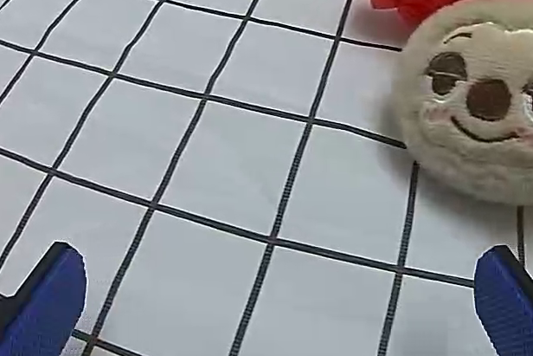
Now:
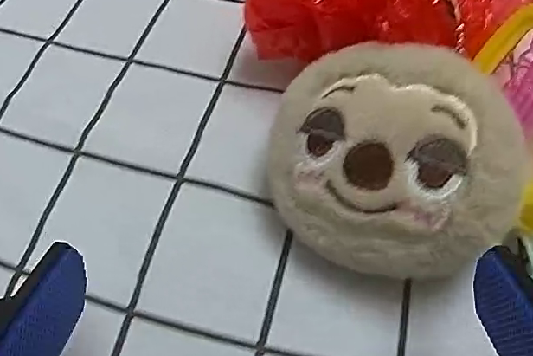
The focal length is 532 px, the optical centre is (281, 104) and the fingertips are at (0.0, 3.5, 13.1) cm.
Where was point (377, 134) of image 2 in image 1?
[495, 71]
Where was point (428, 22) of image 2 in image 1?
out of view
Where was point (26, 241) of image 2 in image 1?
[158, 178]
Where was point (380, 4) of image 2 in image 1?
out of view
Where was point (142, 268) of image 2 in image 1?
[281, 199]
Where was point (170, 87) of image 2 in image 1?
[289, 42]
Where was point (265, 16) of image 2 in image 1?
out of view
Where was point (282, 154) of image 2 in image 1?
[407, 97]
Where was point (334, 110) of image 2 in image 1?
[455, 53]
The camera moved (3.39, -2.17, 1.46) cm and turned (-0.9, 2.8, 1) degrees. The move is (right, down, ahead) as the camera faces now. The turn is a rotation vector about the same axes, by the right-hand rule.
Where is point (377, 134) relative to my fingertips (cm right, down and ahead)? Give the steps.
In image 1: (495, 71)
Lens distortion: too large to triangulate
Depth ~ 13.1 cm
Right of the camera = (x - centre x) * depth / focal length = (377 - 281) * 13.1 / 532 = 2.4 cm
Down from the camera = (y - centre y) * depth / focal length = (134 - 104) * 13.1 / 532 = 0.7 cm
From the fingertips = (right, down, depth) - fingertips = (2.4, 0.7, 13.1) - (0.0, 3.5, 13.1) = (2.4, -2.8, 0.0) cm
If I closed now, would that point be between the fingertips? no
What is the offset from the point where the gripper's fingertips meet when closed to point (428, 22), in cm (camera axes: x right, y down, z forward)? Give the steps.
In image 1: out of view, so can't triangulate
Depth ~ 14.2 cm
Right of the camera ~ 4.1 cm
Down from the camera ~ -2.3 cm
From the fingertips = (right, down, depth) - fingertips = (4.1, -2.3, 14.2) - (0.0, 3.5, 13.1) = (4.1, -5.8, 1.1) cm
If I closed now, would that point be between the fingertips? no
